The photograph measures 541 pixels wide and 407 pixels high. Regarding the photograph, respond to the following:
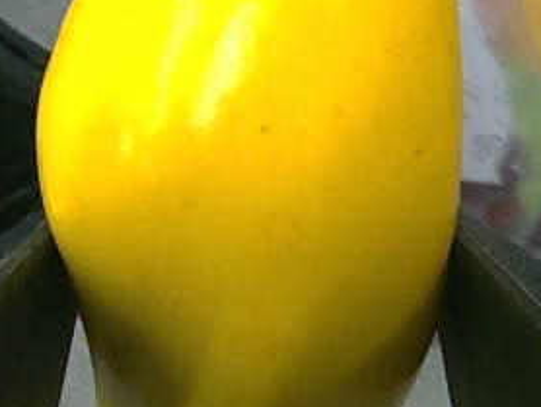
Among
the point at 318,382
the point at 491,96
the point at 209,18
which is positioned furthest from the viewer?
the point at 491,96

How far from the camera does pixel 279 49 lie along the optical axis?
0.097 m

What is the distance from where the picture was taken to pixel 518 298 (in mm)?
100

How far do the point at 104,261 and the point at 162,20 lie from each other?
0.122 ft

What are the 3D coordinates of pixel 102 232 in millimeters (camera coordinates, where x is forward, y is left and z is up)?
(111, 24, -4)

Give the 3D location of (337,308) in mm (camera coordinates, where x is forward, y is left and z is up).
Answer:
(112, -10, -15)

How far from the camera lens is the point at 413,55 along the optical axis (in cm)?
10.4

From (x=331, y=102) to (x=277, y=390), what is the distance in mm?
45

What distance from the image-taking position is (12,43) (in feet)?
0.711

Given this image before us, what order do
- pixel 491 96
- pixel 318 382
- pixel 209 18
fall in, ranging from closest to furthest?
pixel 209 18 < pixel 318 382 < pixel 491 96

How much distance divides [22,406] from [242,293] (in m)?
0.038

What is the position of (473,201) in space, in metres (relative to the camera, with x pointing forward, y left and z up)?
(0.275, -0.073, 0.001)

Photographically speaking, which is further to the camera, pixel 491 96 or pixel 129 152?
pixel 491 96

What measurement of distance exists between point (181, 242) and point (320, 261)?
1.9 centimetres

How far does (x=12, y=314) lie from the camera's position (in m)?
0.110

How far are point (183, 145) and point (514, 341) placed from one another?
0.164 ft

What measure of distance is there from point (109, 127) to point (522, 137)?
20.6 cm

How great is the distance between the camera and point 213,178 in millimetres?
101

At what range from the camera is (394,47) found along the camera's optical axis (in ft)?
0.335

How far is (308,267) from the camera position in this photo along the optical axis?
10.7 centimetres

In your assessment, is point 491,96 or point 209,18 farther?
point 491,96

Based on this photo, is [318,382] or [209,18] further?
[318,382]

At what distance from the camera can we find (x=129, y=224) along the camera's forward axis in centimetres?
10.7
